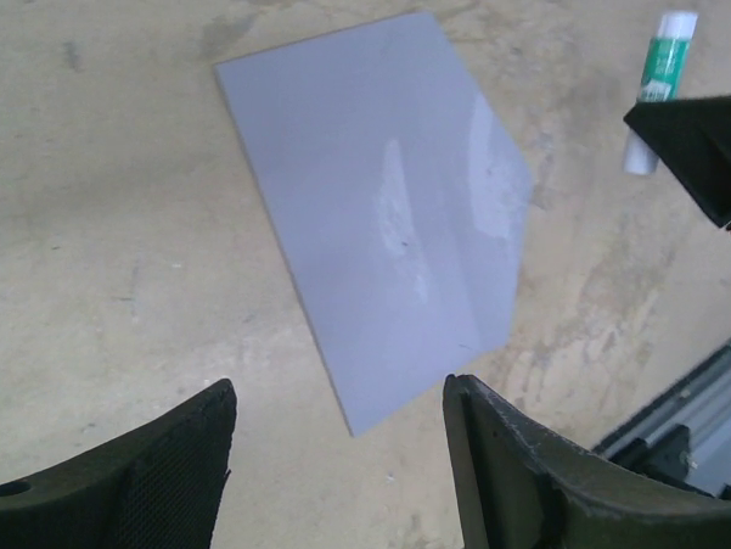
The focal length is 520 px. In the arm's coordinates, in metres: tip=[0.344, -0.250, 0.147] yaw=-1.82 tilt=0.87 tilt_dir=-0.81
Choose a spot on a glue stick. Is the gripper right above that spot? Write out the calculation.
Glue stick: at (670, 41)
Spot straight below the gripper: (211, 313)
Gap right in the picture ≈ 0.208 m
Gap up in the picture ≈ 0.140 m
Picture right, in the arm's axes = (cos(yaw), sin(yaw)) = (cos(-1.82), sin(-1.82)) = (-0.247, -0.969)
Picture up, in the arm's axes = (-sin(yaw), cos(yaw)) = (0.969, -0.247)
Move = gap right × picture right + gap up × picture up = 0.208 × (-0.247, -0.969) + 0.140 × (0.969, -0.247) = (0.084, -0.236) m
Target = tip + move = (0.344, -0.250) + (0.084, -0.236) = (0.428, -0.486) m
Distance to move = √(0.084² + (-0.236)²) = 0.251 m
Lined up (within 0.02 m)? 0.251 ≥ 0.02, so no
